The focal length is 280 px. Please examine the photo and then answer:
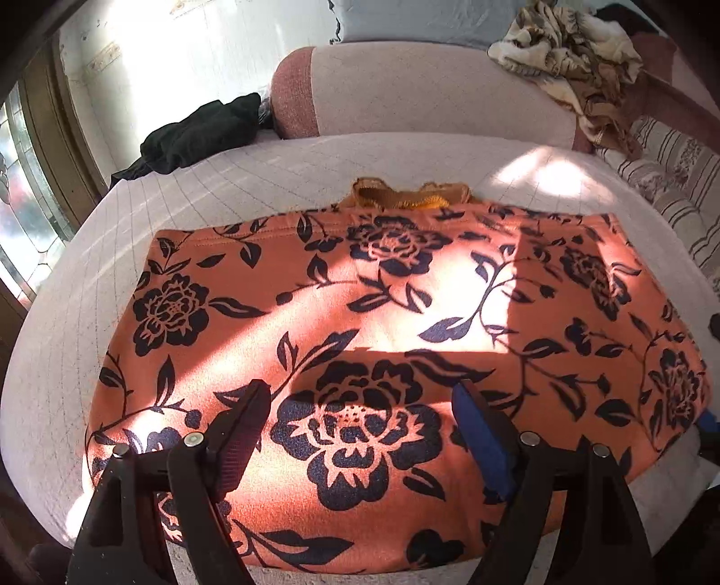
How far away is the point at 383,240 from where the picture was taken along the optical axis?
195 millimetres

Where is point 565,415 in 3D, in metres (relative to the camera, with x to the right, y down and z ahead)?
(0.098, 0.050, 0.098)

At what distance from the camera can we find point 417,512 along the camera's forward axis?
8.4cm

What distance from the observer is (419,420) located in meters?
0.11

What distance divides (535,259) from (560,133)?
0.58 metres

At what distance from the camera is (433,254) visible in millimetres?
179

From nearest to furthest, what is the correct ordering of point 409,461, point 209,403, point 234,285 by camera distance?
point 409,461 → point 209,403 → point 234,285

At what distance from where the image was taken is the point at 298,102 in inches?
17.16

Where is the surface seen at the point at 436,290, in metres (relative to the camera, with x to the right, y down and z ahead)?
(0.045, -0.011, 0.159)

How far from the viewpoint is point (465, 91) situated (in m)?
0.41

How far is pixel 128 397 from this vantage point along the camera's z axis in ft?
0.40

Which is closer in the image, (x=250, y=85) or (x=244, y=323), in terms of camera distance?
(x=244, y=323)

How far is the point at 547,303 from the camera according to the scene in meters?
0.14

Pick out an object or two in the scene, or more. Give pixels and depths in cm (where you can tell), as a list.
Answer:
- black garment (198, 136): 38.1 cm
- pink-ended bolster (426, 94): 41.9 cm
- orange garment (405, 316): 15.0 cm
- stained-glass window (27, 188)

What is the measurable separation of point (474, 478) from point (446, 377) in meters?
0.05

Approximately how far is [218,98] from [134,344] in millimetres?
887
